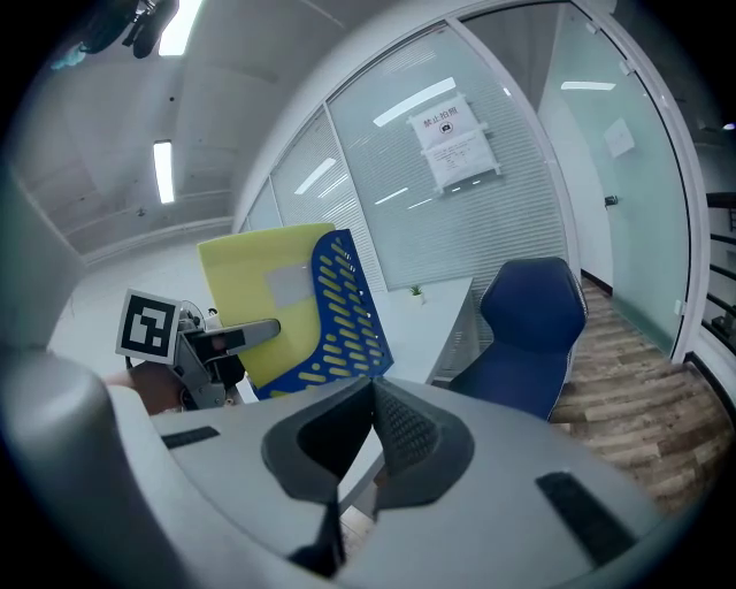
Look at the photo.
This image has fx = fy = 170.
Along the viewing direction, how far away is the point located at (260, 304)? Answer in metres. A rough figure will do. 0.21 m
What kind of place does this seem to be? It looks like an office with glass partition walls and a wood-look floor.
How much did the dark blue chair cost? The photo can't tell.
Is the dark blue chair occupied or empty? The dark blue chair is empty.
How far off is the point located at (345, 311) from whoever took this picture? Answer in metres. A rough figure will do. 0.30 m
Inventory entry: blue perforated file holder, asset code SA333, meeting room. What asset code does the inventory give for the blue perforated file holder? The inventory gives its asset code as SA333.
